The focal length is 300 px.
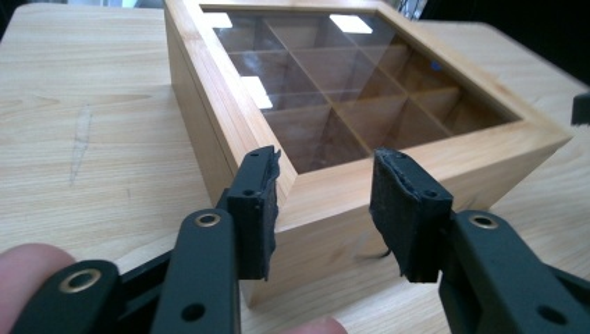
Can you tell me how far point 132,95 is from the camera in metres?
0.273

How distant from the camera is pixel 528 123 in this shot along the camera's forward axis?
208mm

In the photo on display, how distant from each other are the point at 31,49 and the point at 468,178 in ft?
1.279

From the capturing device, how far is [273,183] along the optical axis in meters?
0.091

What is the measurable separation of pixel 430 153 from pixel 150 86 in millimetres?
253

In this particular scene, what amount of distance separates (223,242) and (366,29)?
0.297m

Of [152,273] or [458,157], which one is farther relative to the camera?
[458,157]

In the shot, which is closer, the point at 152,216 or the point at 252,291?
the point at 252,291

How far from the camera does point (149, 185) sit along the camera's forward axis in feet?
0.700

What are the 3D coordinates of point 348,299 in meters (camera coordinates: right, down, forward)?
(0.033, 0.083, 0.189)

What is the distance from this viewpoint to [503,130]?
195 mm

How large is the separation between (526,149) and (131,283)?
220 millimetres

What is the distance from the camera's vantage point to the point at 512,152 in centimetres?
18.2

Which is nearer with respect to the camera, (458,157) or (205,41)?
(458,157)

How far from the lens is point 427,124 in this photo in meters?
0.215

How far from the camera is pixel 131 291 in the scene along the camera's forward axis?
0.064 meters

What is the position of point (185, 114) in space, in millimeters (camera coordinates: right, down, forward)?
(-90, -43, 248)
